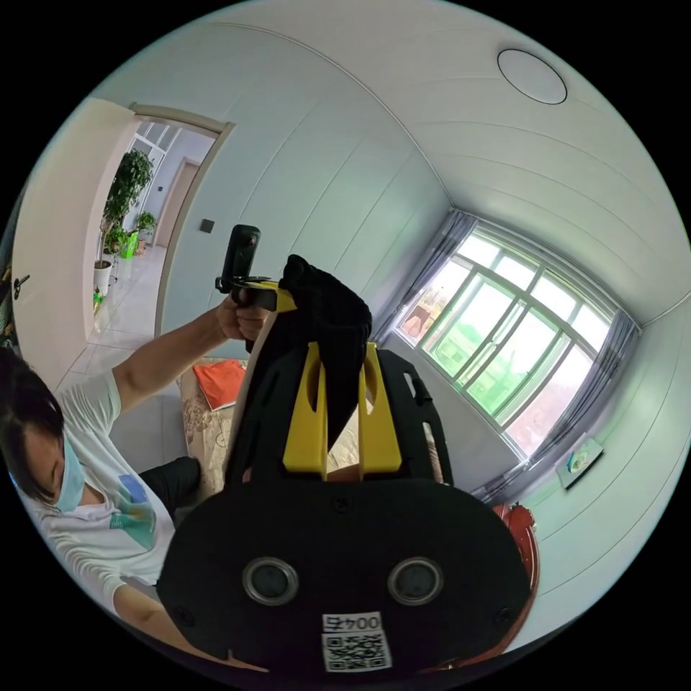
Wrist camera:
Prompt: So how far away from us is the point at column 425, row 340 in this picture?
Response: 353.1 cm

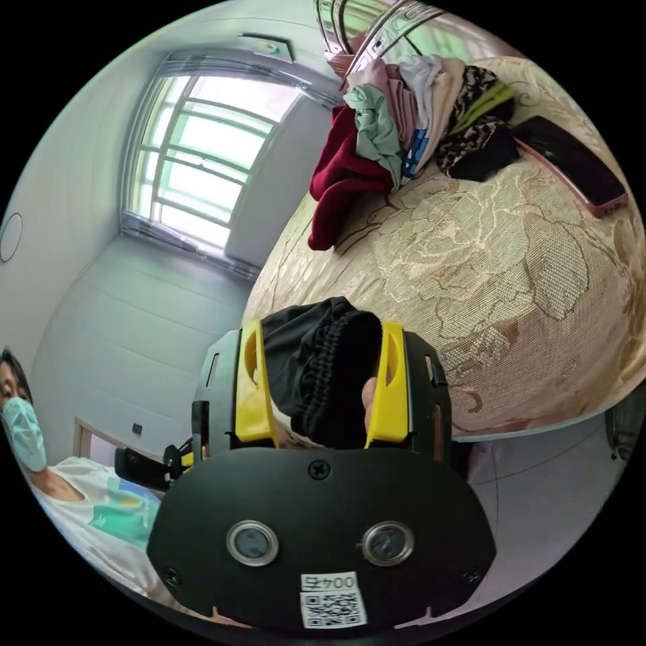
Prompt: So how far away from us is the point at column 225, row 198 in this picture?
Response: 260.3 cm

